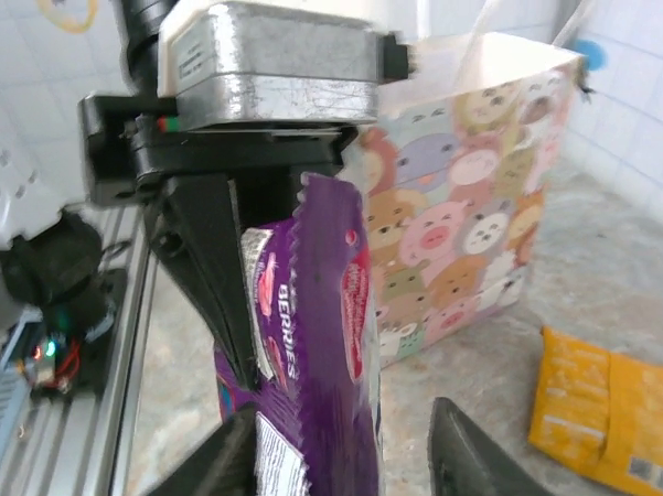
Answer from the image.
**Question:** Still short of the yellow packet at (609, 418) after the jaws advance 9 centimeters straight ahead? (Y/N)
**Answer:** Y.

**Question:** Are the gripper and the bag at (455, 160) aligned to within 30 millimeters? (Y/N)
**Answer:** N.

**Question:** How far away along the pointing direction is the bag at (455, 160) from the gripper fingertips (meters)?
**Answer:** 0.245

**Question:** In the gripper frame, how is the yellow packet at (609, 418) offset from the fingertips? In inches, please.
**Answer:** right by 8.8, down by 7.9, forward by 7.8

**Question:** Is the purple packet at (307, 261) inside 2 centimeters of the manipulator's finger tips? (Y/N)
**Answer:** N.

